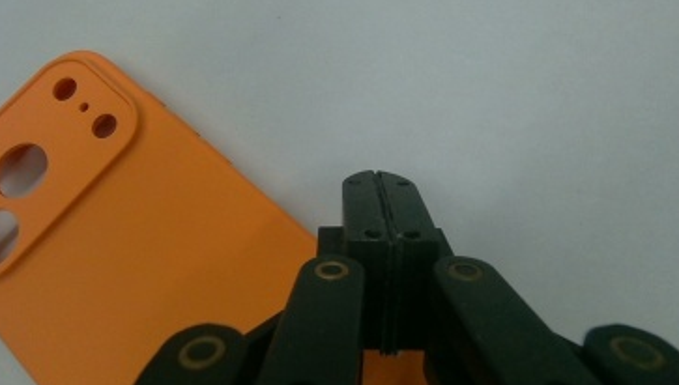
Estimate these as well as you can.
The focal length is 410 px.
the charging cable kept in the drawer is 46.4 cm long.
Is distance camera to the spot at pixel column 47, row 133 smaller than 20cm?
Yes.

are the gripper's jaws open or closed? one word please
closed

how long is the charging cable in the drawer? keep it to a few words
46.4 cm

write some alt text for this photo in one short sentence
a black robot gripper hovers over an orange phone case on a pale surface.

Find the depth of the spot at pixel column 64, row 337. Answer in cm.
The distance between the lens and the spot at pixel column 64, row 337 is 9.4cm.

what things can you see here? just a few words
orange phone case, black gripper, pale surface

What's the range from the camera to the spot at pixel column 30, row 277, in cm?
The range from the camera to the spot at pixel column 30, row 277 is 11.3cm.

